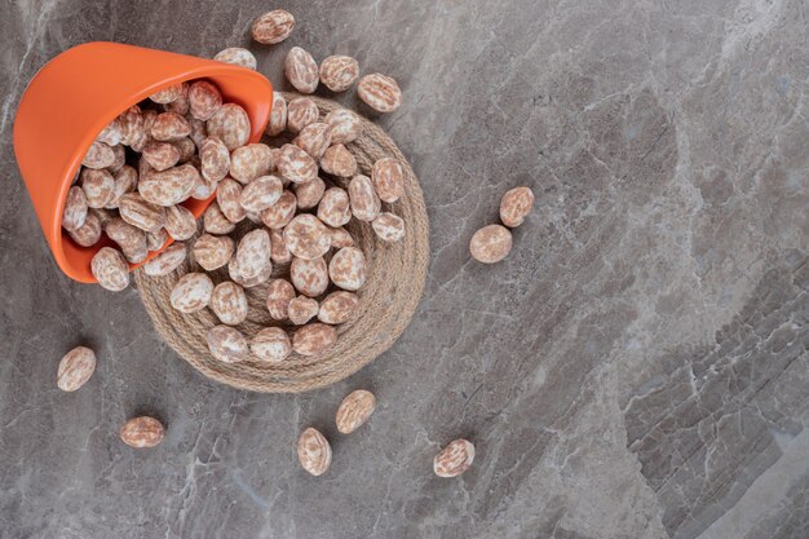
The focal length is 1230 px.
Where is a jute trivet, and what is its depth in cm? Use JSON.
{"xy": [352, 335], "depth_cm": 72.4}
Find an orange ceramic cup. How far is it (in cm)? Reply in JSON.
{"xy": [97, 105], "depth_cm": 62.2}
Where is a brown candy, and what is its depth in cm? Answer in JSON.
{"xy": [169, 185], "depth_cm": 66.8}
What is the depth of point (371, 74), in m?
0.733
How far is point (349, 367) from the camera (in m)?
0.727
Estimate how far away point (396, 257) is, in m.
0.724
